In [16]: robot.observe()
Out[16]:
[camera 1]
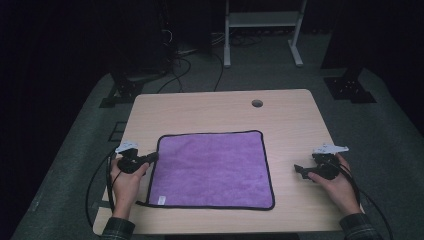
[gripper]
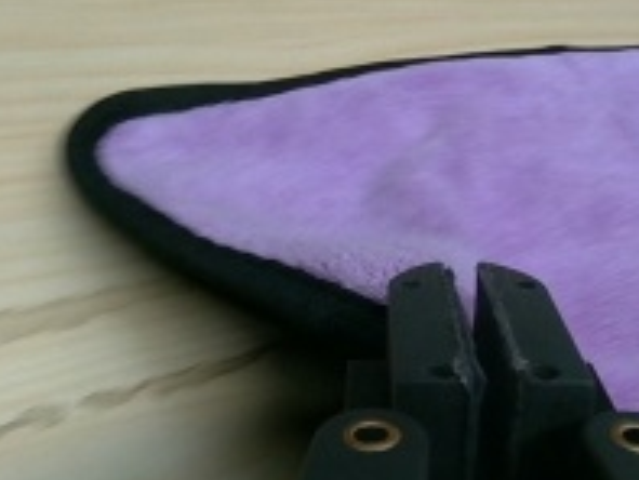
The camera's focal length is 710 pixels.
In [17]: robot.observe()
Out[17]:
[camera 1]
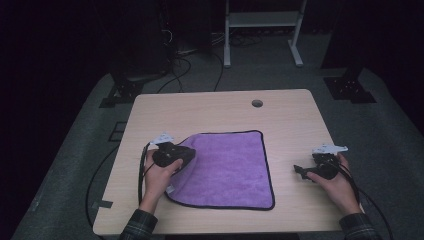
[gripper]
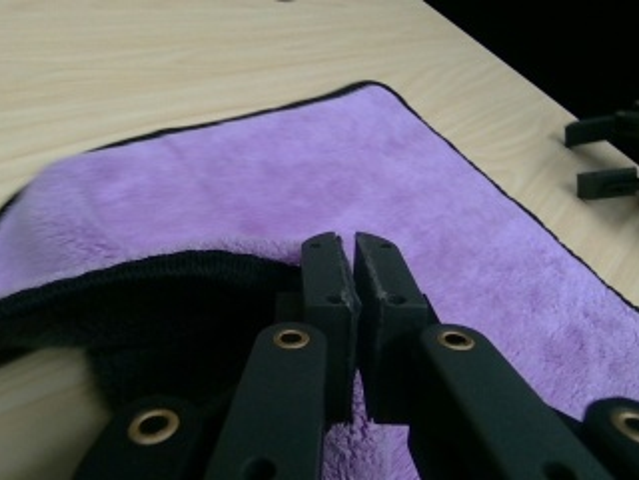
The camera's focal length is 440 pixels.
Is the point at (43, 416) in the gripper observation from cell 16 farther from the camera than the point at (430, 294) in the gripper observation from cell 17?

no

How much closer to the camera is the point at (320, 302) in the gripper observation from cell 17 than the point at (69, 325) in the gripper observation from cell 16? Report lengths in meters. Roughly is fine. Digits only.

0.09

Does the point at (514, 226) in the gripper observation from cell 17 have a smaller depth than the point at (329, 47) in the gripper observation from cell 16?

no

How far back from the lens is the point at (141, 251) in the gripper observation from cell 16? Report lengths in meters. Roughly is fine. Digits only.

0.18

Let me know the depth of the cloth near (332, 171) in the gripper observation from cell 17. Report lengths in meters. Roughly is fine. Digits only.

0.27

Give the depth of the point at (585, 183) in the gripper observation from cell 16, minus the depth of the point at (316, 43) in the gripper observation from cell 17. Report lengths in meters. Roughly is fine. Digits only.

-0.14

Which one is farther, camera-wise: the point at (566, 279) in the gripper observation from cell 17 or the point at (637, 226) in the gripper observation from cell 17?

point at (637, 226) in the gripper observation from cell 17

